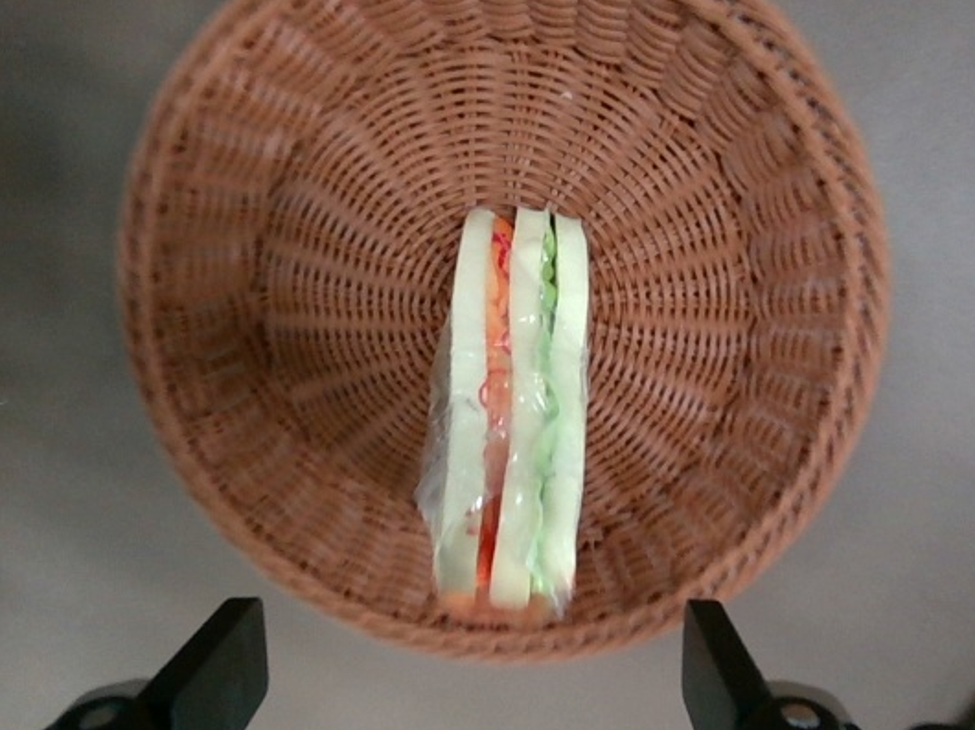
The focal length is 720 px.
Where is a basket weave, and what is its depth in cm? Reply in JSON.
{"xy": [394, 83], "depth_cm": 28.9}
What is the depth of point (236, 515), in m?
0.301
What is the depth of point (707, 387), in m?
0.309
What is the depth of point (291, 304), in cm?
31.6
